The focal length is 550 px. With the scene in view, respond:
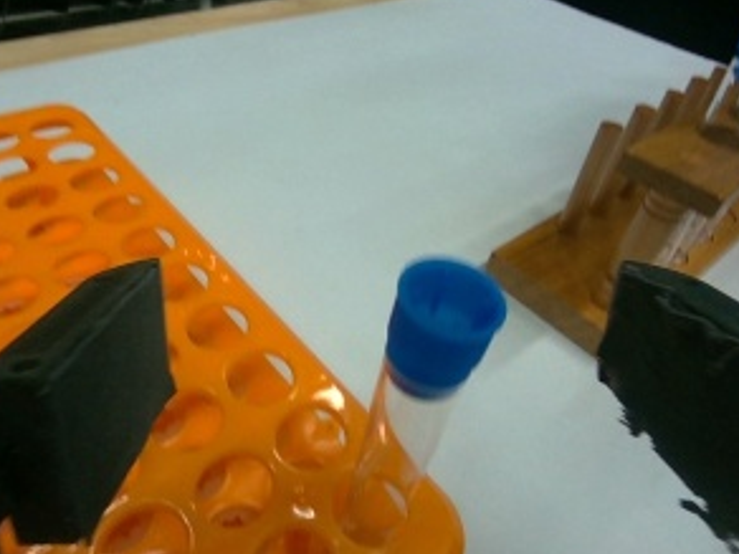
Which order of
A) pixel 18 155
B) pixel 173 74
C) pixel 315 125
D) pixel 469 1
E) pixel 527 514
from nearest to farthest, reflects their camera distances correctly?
pixel 527 514 < pixel 18 155 < pixel 315 125 < pixel 173 74 < pixel 469 1

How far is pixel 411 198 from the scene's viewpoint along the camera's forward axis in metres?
0.306

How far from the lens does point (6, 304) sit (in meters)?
0.157

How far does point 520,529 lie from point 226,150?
244 millimetres

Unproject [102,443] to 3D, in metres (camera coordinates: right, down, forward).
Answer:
(-0.035, 0.022, 0.070)

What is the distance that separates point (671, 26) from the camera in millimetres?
953

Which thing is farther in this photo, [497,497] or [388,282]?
[388,282]

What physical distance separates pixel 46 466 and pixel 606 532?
0.178m

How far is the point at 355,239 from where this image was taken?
0.898 feet

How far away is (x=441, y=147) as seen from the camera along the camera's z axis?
13.86 inches

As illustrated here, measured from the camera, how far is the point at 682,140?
20.6 centimetres

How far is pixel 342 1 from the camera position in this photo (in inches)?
23.25

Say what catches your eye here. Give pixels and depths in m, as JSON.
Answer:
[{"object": "blue-capped tube", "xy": [428, 373], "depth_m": 0.082}]

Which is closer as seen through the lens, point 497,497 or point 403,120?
point 497,497

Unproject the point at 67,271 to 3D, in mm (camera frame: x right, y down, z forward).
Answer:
(-96, -2, 169)

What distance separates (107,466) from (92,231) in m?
0.131

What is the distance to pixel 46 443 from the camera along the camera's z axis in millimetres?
60

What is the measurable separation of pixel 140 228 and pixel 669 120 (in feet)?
0.820
